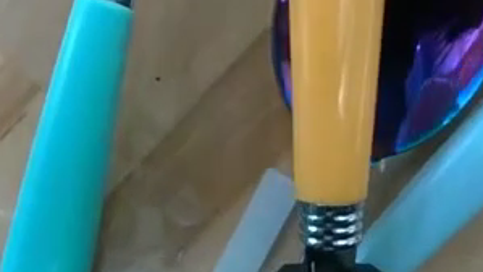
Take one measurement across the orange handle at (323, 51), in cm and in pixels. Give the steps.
True size ≈ 1.4 cm
Edges: (291, 51), (378, 51)
Size in pixels = 378 − 291 = 87 px
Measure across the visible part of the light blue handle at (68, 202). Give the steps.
True size ≈ 1.6 cm
Edges: (20, 191), (100, 209)
Size in pixels = √((100 − 20)² + (209 − 191)²) = 82 px
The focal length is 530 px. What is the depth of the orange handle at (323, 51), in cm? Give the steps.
Distance from the camera = focal length × true size ÷ size in pixels = 530 × 1.4 ÷ 87 = 8.5 cm
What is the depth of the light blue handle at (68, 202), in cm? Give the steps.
Distance from the camera = focal length × true size ÷ size in pixels = 530 × 1.6 ÷ 82 = 10.3 cm
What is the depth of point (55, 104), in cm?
9.8
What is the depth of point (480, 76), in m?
0.098
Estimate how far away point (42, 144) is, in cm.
10.0
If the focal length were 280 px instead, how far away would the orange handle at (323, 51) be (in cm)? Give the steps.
Distance from the camera = focal length × true size ÷ size in pixels = 280 × 1.4 ÷ 87 = 4.5 cm
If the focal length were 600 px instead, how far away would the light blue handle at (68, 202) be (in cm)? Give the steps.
Distance from the camera = focal length × true size ÷ size in pixels = 600 × 1.6 ÷ 82 = 11.7 cm
